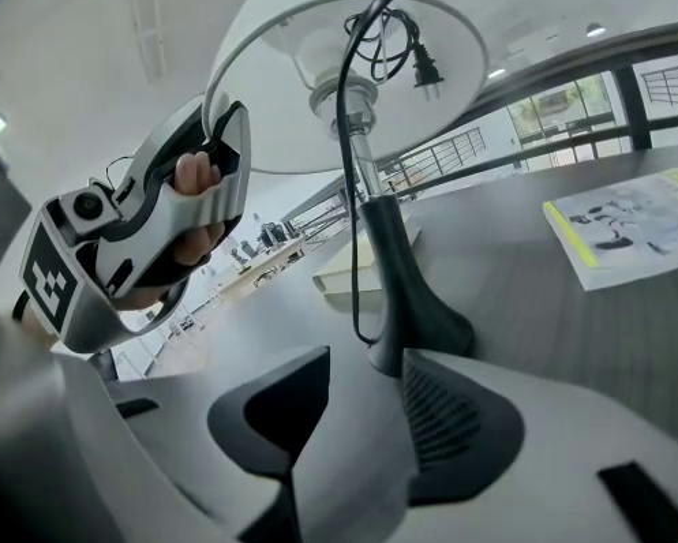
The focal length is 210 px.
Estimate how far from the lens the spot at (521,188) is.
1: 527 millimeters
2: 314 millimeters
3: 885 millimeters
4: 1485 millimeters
2
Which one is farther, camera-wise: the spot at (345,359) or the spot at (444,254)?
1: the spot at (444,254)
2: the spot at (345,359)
1
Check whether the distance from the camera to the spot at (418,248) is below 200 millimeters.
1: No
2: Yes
1
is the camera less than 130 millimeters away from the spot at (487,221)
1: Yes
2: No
2
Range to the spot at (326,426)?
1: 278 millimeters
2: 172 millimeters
2
